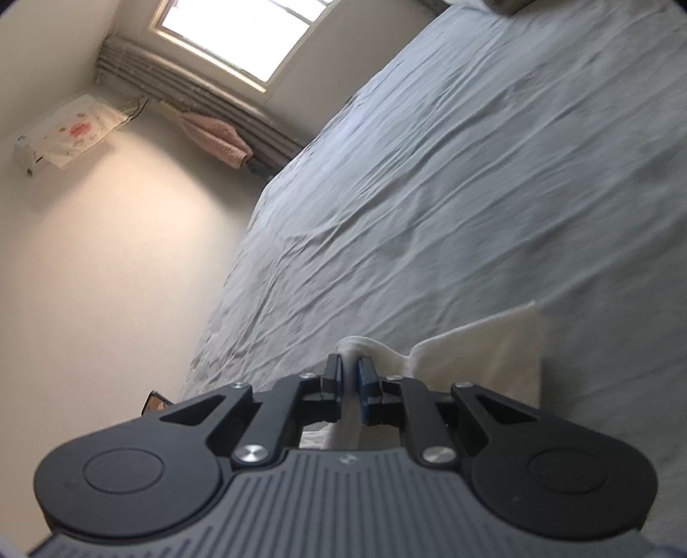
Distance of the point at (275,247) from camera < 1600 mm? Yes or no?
yes
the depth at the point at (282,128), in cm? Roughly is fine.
Maybe 240 cm.
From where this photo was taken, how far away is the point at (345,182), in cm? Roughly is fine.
The point at (345,182) sits about 65 cm away.
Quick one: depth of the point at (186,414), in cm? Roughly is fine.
I'd say 7 cm.
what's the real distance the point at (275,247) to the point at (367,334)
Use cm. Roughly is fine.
It comes to 61 cm.
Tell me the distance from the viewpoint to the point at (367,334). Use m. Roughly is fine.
Roughly 0.31 m.
